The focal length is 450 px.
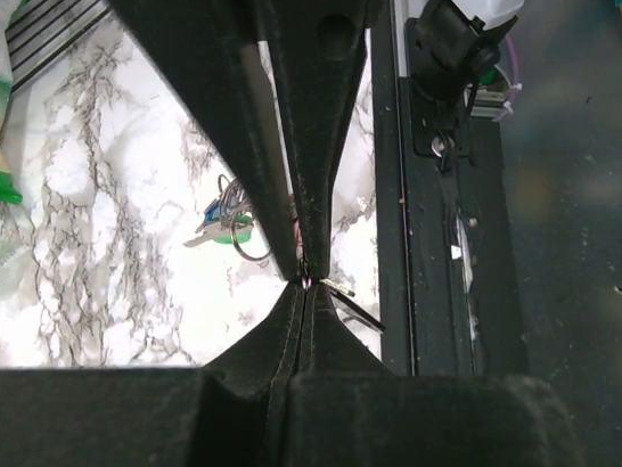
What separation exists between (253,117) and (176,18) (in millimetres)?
26

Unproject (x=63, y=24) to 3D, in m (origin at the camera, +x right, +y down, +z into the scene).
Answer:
(-0.290, -0.245, 0.529)

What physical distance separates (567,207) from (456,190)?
0.473ft

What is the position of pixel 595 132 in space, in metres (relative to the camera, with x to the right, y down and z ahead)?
(0.375, -0.133, 0.571)

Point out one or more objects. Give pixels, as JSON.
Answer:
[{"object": "slim key", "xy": [353, 304]}]

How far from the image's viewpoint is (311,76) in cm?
9.3

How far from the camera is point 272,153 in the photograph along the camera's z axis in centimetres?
11.8

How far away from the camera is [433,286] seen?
48.7 cm

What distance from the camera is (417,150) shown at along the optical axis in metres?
0.53

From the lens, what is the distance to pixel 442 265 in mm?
496

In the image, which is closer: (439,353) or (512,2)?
(512,2)

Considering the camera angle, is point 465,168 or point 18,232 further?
point 465,168

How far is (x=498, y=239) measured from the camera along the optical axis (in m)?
0.51

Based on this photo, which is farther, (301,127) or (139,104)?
(139,104)

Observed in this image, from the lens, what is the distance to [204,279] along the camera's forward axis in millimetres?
462

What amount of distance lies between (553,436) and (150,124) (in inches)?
20.99

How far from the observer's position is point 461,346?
0.47 m

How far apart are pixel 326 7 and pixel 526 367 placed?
1.599ft
